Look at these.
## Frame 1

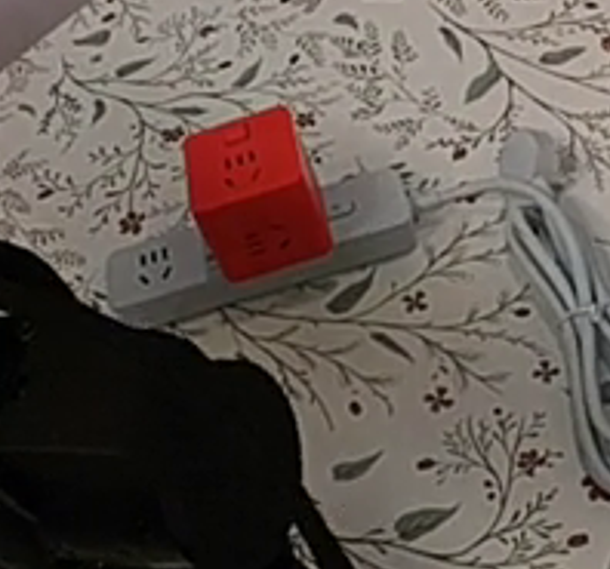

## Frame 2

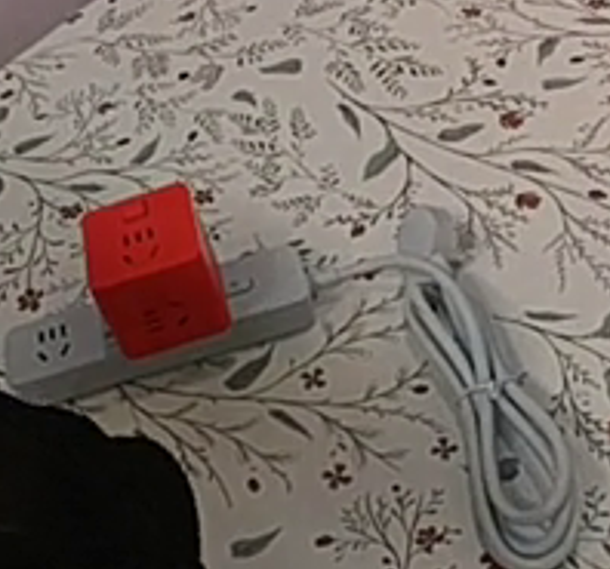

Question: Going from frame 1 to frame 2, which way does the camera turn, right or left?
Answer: right

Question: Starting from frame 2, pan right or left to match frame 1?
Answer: left

